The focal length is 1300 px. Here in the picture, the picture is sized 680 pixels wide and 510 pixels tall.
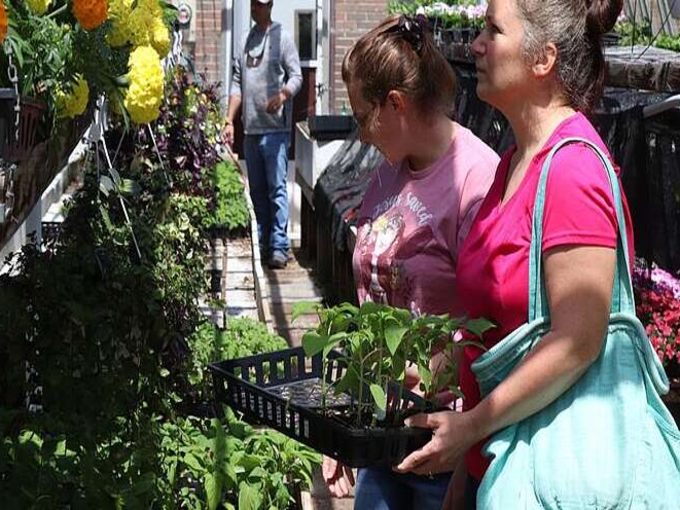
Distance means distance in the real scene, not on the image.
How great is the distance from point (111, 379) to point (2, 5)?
6.15 ft

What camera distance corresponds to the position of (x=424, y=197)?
2.71 metres

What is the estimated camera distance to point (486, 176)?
8.70 feet

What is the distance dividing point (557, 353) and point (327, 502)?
2.91m

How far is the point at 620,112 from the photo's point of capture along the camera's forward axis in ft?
19.9

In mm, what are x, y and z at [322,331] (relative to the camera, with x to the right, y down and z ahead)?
(-31, 136, 2309)

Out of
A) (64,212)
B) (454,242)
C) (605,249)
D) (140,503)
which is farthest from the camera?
(64,212)

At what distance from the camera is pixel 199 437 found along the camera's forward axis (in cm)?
401

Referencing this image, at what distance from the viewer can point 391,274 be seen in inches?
107

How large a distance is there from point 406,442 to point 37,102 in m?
1.13

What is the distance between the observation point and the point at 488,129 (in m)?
7.40

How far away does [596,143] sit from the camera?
2064 mm

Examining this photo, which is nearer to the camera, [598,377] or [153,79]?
[598,377]

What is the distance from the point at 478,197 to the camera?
2.62m

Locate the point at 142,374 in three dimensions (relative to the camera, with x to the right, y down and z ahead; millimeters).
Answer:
(-658, 399, 4334)

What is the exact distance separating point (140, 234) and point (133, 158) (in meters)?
1.60

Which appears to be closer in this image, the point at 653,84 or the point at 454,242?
the point at 454,242

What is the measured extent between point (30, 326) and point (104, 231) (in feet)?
2.03

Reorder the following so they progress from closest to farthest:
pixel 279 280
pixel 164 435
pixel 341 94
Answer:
pixel 164 435 < pixel 279 280 < pixel 341 94

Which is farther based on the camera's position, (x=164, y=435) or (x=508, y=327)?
(x=164, y=435)

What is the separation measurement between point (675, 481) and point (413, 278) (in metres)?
0.79

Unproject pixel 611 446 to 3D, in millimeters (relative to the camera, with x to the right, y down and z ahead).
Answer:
(415, 293, 1990)

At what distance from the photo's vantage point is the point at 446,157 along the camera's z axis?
2729mm
